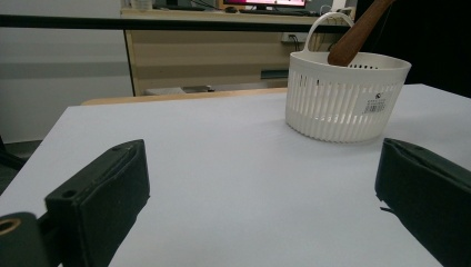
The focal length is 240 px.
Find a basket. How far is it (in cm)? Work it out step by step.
Pixel: (340, 97)
Opposite edges: (290, 60), (393, 104)
Size in pixels = sqrt((393 - 290)^2 + (104 - 60)^2) = 112 px
Actual size: about 14.5 cm
Depth = focal length * actual size / size in pixels = 240 * 14.5 / 112 = 31.1 cm
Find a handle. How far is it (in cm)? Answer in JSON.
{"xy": [342, 53], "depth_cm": 32.4}
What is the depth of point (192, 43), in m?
1.376
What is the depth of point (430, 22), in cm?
85.0
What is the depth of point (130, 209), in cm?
7.7
